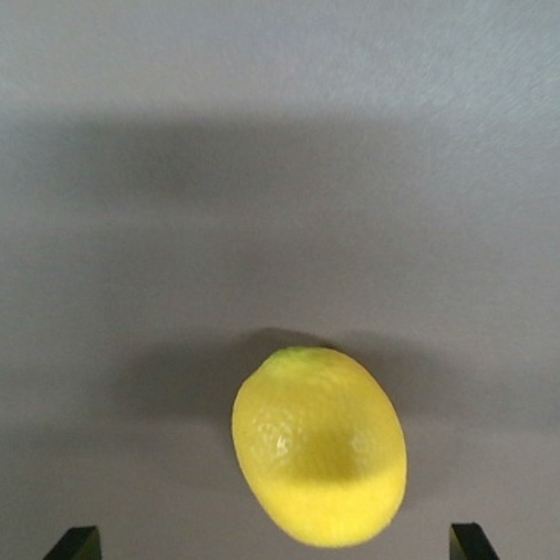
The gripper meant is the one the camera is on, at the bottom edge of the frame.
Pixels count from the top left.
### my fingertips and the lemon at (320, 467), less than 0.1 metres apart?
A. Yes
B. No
A

